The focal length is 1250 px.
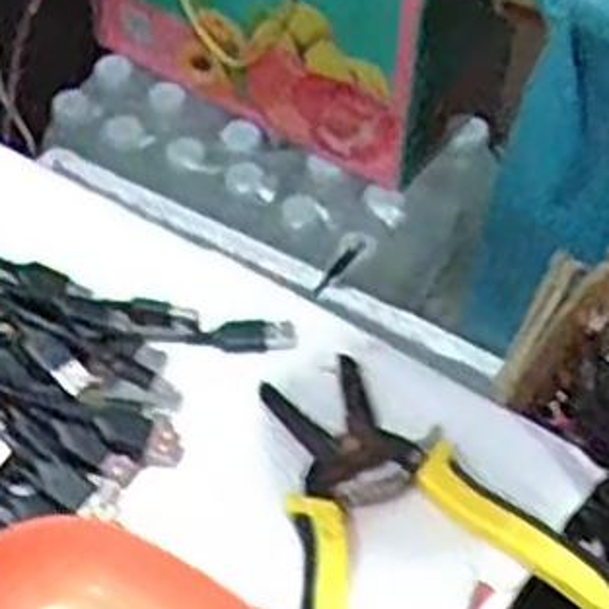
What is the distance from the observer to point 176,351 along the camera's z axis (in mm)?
529

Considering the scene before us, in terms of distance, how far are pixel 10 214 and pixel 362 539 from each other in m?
0.26

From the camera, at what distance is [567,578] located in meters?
0.46

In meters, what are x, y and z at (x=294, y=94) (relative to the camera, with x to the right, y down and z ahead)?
(-0.009, -0.163, 0.984)

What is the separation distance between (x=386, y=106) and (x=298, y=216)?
11.3 cm

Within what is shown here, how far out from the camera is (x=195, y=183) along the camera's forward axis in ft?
3.29

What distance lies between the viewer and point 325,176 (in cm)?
99.8

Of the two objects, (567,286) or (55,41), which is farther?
(55,41)

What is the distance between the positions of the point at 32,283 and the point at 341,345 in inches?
5.32

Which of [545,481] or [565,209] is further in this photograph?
[565,209]

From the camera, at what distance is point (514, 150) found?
81.3cm

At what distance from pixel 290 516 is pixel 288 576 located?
27 millimetres

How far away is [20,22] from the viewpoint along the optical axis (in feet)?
3.27

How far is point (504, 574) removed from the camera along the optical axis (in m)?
0.47

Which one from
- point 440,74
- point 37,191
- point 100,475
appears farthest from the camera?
point 440,74

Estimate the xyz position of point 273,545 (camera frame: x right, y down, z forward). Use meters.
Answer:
(-0.012, 0.091, 0.467)

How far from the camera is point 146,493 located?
1.592 feet

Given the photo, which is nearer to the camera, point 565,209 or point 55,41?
point 565,209

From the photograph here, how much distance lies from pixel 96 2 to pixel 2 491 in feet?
2.16

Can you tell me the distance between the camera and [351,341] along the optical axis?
54.0 centimetres

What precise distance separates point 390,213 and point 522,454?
49.5 centimetres

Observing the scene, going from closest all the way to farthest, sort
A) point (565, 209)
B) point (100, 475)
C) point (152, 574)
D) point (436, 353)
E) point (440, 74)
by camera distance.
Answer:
point (152, 574) < point (100, 475) < point (565, 209) < point (436, 353) < point (440, 74)

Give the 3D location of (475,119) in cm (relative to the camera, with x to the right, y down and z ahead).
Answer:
(13.3, -14.4, 100.7)
